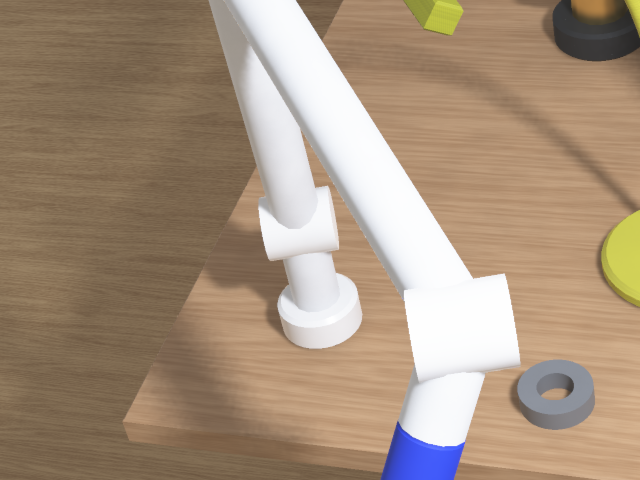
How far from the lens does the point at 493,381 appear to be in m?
1.471

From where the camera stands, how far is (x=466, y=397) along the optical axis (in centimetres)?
101.6

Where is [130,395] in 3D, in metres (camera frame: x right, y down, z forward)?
(-0.320, 0.263, 2.829)

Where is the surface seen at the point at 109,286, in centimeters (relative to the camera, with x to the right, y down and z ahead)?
(-38.4, 8.5, 305.6)

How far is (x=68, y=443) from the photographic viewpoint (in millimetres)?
2769

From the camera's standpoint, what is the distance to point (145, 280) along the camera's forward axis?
10.007 feet

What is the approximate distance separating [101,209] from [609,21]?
1629 mm

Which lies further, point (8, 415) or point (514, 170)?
point (8, 415)

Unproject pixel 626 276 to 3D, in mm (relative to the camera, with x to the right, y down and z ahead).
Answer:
(277, 33, 1516)

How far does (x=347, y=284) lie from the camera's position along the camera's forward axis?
1549 millimetres

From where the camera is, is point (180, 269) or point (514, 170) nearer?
point (514, 170)

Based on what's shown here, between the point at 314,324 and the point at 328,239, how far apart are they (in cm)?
9.5

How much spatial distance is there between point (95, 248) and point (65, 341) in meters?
0.248

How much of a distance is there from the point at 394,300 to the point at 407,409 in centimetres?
54.5

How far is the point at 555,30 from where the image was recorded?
71.57 inches

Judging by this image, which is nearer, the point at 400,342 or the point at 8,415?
the point at 400,342

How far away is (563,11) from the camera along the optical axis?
182.3 cm

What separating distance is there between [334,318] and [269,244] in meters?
0.104

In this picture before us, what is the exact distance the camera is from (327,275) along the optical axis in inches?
59.40

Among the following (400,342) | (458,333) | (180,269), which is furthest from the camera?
(180,269)

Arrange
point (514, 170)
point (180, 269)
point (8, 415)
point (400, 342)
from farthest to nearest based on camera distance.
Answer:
point (180, 269) → point (8, 415) → point (514, 170) → point (400, 342)

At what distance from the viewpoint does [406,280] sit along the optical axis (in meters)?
1.029
